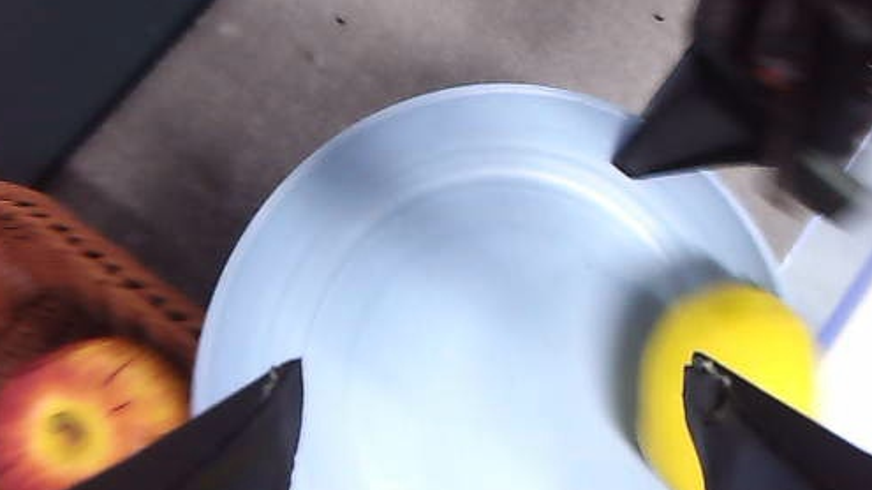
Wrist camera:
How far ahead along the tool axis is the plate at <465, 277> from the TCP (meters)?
0.155
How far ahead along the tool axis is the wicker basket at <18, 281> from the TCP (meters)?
0.209
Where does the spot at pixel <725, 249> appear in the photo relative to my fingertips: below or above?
above
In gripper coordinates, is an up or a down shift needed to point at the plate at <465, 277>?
down
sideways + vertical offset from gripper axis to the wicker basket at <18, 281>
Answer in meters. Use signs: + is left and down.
[0.211, 0.077]
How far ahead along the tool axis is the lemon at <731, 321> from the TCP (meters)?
0.122
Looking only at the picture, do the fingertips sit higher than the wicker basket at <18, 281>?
no
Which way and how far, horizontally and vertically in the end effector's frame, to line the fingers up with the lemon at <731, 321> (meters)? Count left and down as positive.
[-0.078, 0.052]
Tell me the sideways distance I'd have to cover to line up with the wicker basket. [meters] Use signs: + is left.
0.211
